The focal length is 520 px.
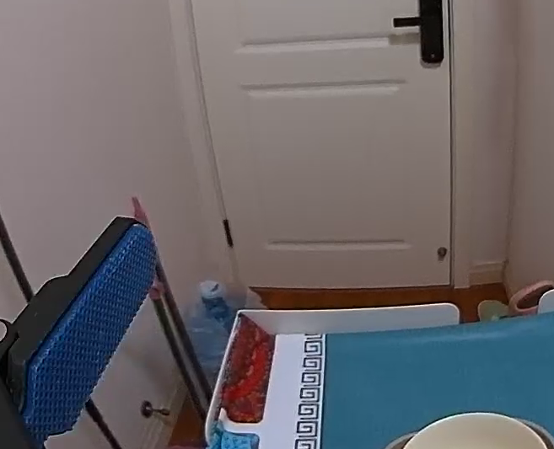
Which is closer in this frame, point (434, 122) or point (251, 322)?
point (251, 322)

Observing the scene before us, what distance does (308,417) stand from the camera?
571 mm

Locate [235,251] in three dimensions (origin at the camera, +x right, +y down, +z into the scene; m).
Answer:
(-0.136, 0.091, 1.698)

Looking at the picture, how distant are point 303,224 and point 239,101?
42.9 cm

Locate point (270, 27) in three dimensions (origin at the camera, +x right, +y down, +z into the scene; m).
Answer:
(-0.026, -0.519, 1.307)

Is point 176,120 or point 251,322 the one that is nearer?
point 251,322

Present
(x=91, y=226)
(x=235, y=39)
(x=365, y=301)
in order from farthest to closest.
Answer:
(x=365, y=301), (x=235, y=39), (x=91, y=226)

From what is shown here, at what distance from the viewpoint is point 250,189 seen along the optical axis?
1569 mm

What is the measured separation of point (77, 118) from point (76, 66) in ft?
0.34

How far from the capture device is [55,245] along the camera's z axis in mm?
934

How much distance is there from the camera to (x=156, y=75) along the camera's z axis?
4.283 feet

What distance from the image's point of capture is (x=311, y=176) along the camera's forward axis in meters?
1.52

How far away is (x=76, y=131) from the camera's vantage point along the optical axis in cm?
98.7

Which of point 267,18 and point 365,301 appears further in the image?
point 365,301

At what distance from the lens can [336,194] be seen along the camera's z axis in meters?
1.54

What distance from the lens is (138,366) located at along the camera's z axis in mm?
1249

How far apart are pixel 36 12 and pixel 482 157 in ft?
3.96

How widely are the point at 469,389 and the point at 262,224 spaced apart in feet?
3.65

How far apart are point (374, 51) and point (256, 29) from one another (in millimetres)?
325

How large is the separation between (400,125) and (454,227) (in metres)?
0.39

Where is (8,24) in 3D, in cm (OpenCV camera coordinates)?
(-46.7, -29.7, 74.5)

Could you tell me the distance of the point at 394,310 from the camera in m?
0.66

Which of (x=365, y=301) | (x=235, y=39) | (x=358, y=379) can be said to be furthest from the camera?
(x=365, y=301)
